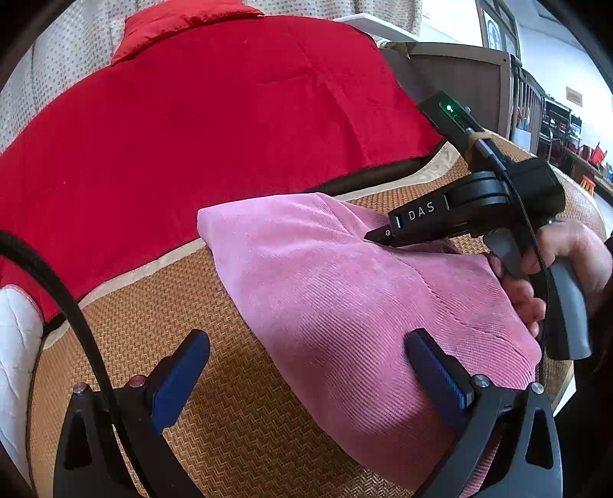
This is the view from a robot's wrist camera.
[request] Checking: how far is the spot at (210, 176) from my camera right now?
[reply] The camera is separated from the spot at (210, 176) by 39.0 cm.
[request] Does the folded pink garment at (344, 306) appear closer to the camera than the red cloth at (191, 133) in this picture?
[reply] yes
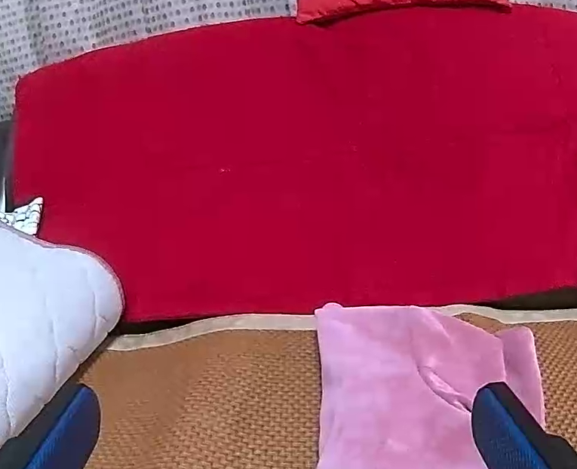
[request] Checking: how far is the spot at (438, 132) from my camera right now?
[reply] The camera is separated from the spot at (438, 132) by 72.1 cm.
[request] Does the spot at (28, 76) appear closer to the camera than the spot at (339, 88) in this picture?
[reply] no
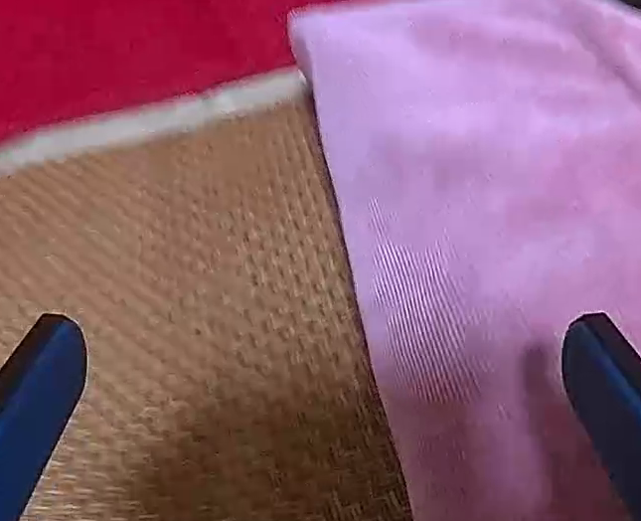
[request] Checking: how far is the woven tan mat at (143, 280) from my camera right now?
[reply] The camera is separated from the woven tan mat at (143, 280) by 30.3 cm.
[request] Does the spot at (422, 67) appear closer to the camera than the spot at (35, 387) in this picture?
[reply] no
